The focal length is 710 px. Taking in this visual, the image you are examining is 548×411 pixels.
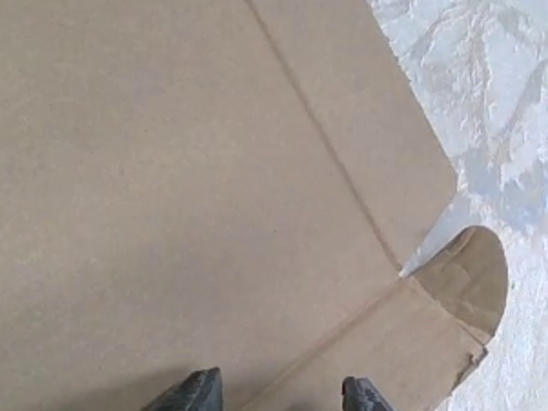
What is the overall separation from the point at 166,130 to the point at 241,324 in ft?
0.15

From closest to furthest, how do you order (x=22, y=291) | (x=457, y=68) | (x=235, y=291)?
(x=22, y=291) → (x=235, y=291) → (x=457, y=68)

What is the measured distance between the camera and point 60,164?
0.15 meters

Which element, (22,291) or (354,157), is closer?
(22,291)

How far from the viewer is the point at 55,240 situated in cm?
14.3

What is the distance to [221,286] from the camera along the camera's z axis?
0.16 m

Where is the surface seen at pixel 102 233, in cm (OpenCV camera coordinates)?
(-3.5, 0.6, 14.9)

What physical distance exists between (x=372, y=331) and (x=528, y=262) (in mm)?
69

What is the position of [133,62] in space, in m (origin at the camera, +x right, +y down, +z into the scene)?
(-0.030, -0.031, 0.161)

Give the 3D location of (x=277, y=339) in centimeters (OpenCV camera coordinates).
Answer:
(0.1, 3.1, 16.2)

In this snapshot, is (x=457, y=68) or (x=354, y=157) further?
(x=457, y=68)

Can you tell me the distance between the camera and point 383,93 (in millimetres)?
196

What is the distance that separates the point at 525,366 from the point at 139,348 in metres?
0.12

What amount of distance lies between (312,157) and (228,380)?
0.196ft

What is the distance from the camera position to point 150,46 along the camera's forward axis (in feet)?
0.54

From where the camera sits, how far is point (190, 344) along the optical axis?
5.99 inches

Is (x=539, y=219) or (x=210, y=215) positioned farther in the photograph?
(x=539, y=219)

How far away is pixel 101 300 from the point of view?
145 mm

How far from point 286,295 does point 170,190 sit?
0.119 feet

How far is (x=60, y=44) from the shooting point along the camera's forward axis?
0.15m

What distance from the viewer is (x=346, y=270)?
176 mm

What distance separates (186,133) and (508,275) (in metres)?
0.11

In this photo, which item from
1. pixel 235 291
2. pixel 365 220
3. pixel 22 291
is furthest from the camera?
pixel 365 220
